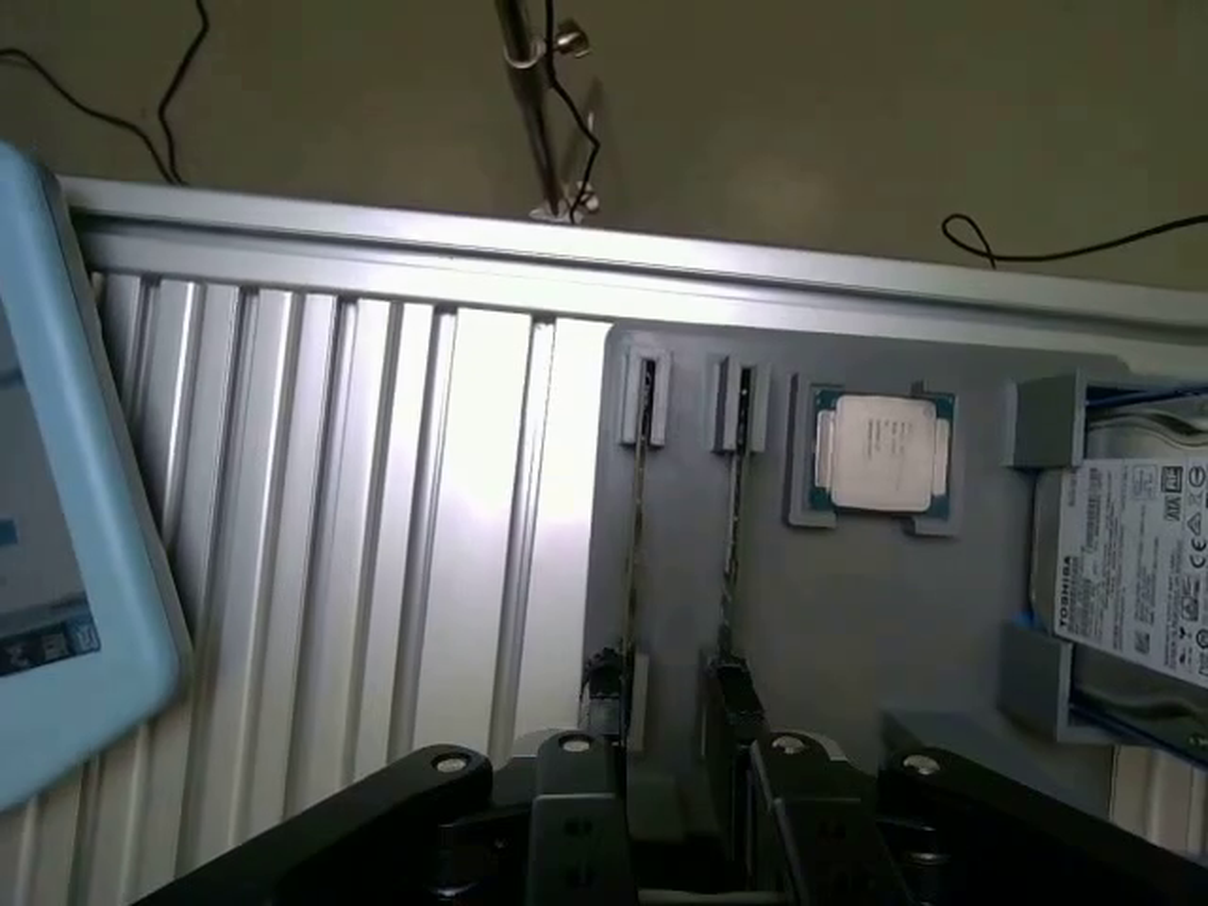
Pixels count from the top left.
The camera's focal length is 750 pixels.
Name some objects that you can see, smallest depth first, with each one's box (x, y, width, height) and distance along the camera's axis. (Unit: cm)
- light blue tablet: [0, 143, 189, 667]; 25.4 cm
- gray plastic tray: [585, 328, 538, 472]; 28.3 cm

